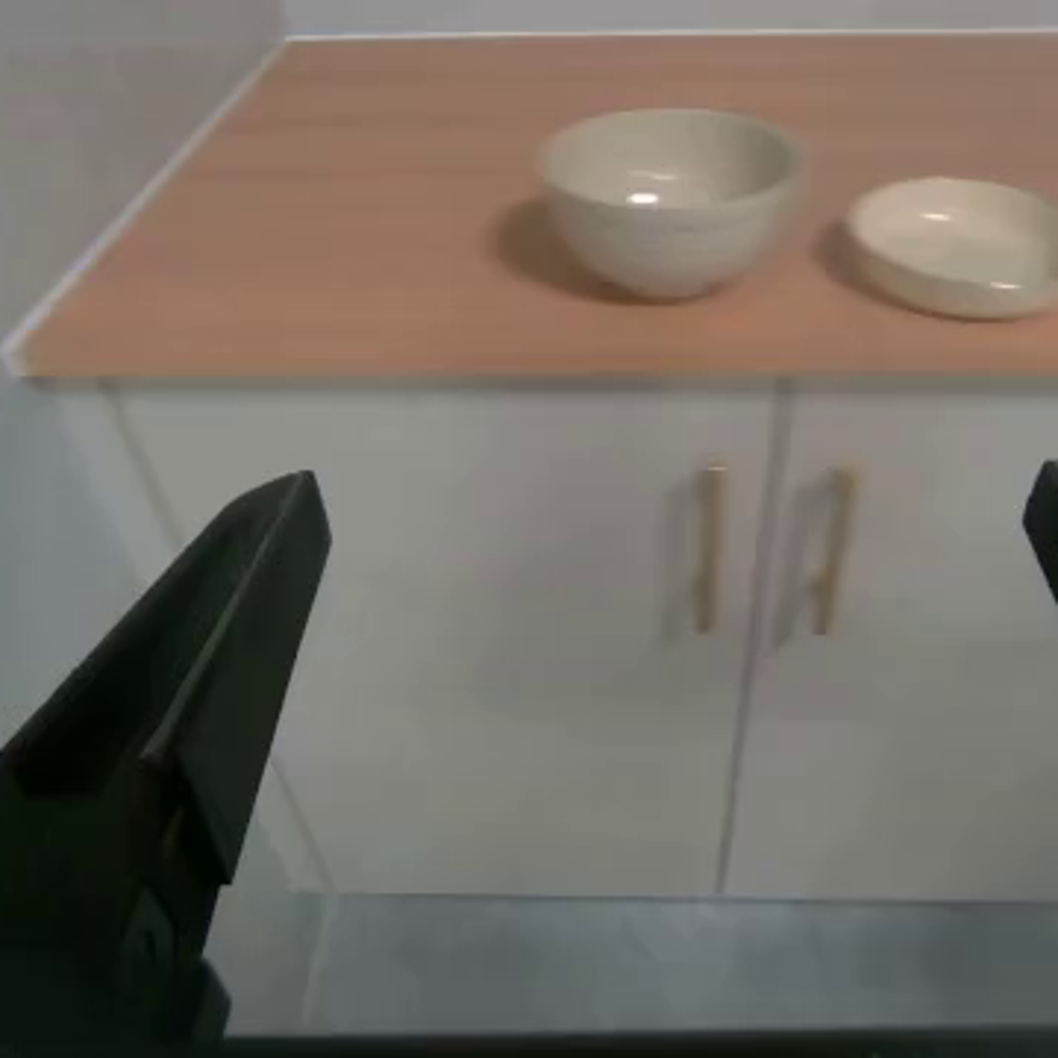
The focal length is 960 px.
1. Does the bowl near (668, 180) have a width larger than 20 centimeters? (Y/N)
N
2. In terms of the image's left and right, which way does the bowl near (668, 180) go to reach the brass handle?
right
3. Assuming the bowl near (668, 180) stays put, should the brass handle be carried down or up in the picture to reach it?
up
